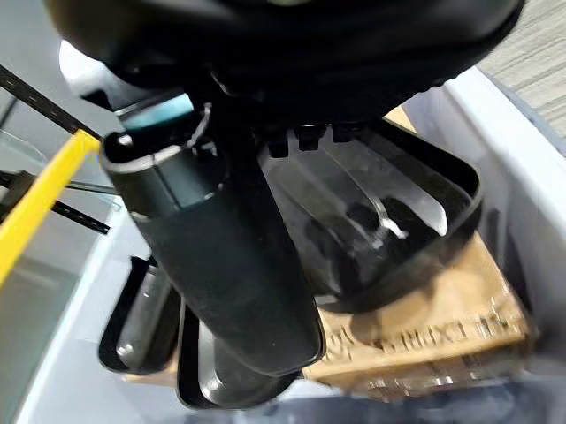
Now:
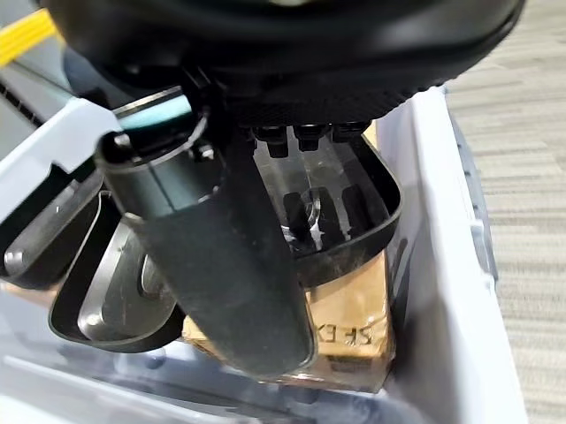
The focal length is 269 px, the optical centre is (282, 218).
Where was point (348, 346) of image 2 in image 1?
[482, 339]
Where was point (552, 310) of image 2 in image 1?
out of view
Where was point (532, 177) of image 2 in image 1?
out of view
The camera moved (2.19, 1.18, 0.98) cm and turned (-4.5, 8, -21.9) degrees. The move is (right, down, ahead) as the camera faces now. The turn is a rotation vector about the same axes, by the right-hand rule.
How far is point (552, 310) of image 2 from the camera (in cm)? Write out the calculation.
Same point in image 1: out of view, so can't triangulate
Depth by eye ≈ 54.5 cm
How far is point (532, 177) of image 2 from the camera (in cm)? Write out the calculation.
Same point in image 1: out of view, so can't triangulate
Depth by eye ≈ 74.5 cm
